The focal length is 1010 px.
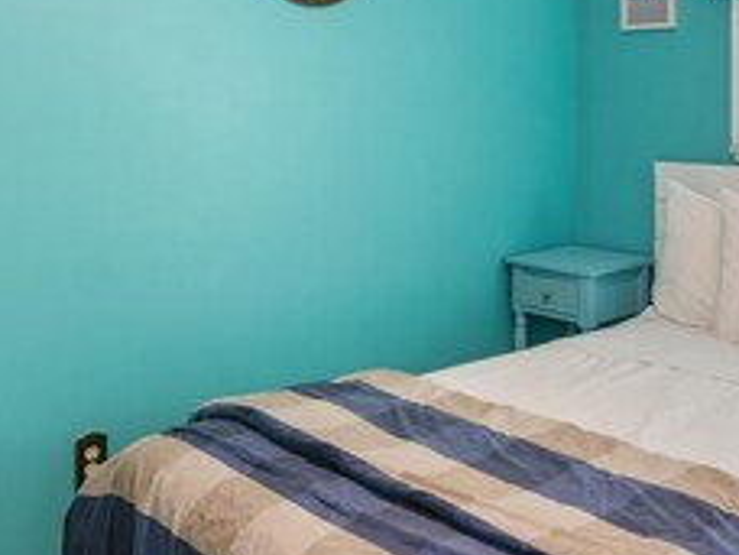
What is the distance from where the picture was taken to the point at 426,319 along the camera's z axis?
370cm

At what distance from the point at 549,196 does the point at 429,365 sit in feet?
2.92

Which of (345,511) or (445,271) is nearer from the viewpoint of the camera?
(345,511)

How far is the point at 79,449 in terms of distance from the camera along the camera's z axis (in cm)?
285

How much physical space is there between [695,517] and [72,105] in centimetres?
183

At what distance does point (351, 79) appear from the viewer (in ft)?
10.9

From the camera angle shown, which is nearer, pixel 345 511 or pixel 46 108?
pixel 345 511

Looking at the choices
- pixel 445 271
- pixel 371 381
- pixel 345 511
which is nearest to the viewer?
pixel 345 511

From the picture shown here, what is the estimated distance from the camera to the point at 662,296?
11.2 ft

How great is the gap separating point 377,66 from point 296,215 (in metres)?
0.60

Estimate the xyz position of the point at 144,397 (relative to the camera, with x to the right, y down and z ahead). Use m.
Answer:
(-0.64, 0.32, 2.98)

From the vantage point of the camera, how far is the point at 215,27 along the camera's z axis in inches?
116

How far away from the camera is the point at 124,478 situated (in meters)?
2.21

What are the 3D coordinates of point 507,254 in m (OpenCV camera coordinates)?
(0.54, -0.10, 3.96)

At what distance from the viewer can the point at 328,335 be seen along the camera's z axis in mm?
3424

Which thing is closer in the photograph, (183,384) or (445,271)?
(183,384)

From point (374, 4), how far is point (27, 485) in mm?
1805

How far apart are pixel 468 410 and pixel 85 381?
3.59 ft

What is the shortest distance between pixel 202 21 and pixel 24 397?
3.75 ft

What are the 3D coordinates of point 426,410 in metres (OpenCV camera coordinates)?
(0.13, 0.29, 2.38)

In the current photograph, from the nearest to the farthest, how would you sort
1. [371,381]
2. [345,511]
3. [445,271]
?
[345,511], [371,381], [445,271]

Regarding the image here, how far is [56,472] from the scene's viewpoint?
9.28 feet

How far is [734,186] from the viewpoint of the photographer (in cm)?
360
